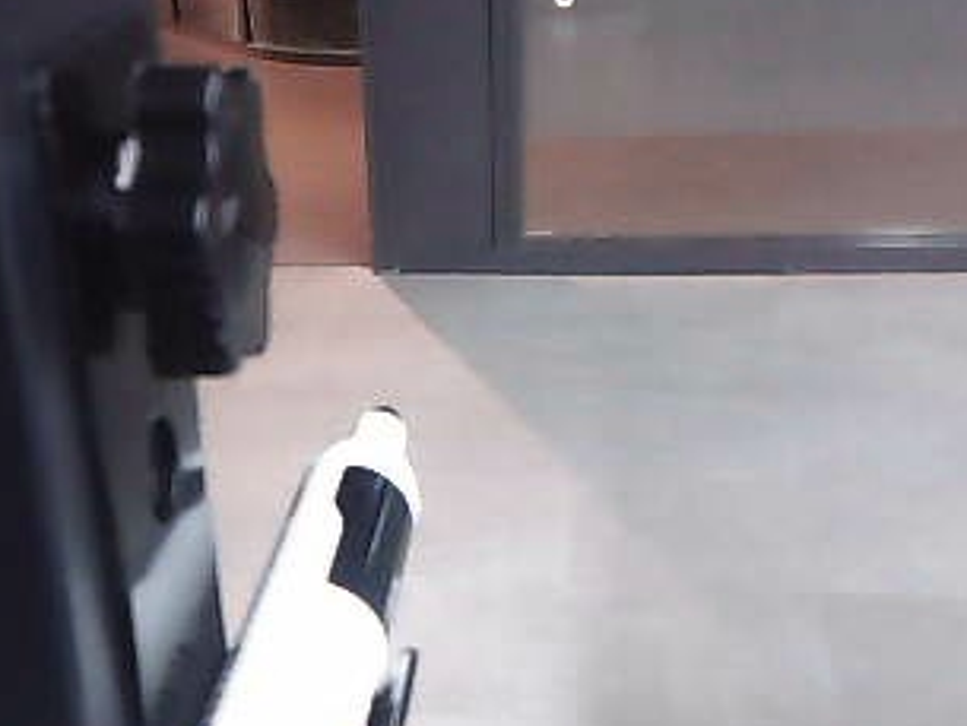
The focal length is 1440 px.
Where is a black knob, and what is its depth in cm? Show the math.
Location: (191, 185)
Edges: (194, 68), (194, 372)
Span in pixels = 372 − 68 = 304 px
True span ≈ 2.1 cm
Distance from the camera = focal length × true span / span in pixels = 1440 × 2.1 / 304 = 9.9 cm
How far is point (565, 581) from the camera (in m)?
1.897
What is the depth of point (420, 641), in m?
1.789
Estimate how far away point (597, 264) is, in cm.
293.8
